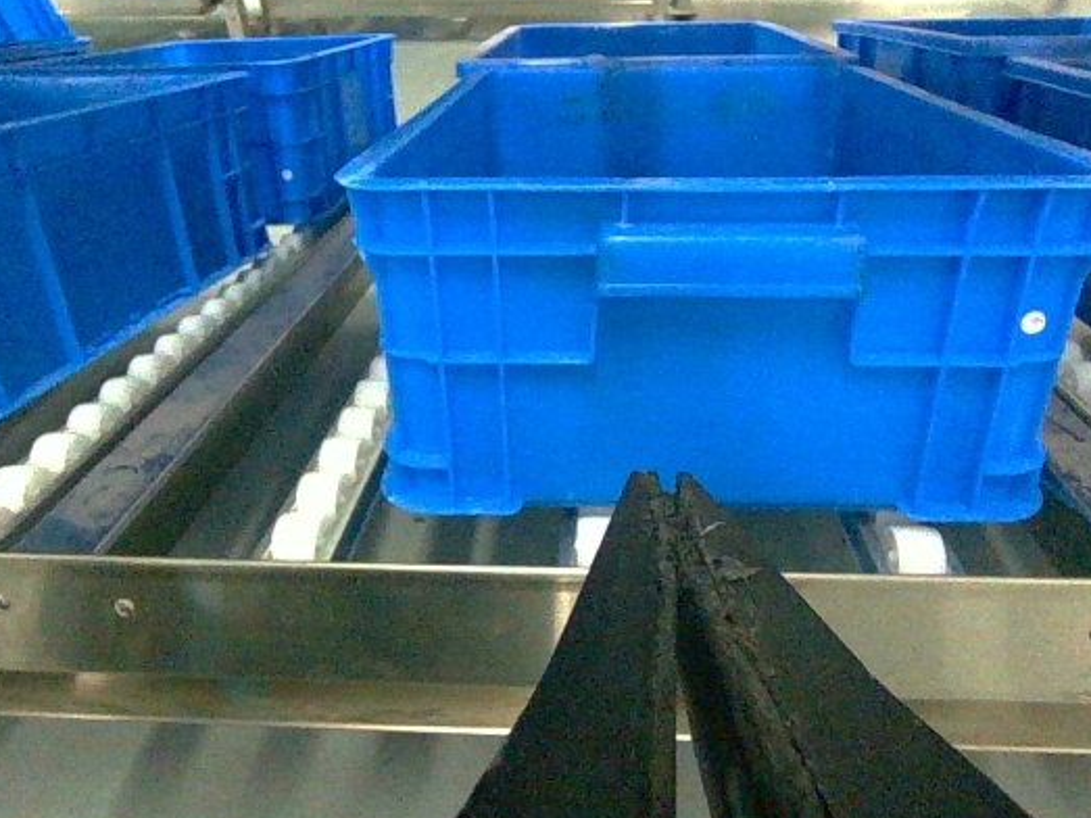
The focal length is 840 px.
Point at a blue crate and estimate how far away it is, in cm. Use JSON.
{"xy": [758, 278], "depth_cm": 32.6}
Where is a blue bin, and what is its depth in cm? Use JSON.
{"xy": [952, 59], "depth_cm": 76.2}
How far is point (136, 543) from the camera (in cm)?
38.8
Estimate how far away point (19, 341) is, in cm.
51.0
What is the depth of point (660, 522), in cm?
8.6
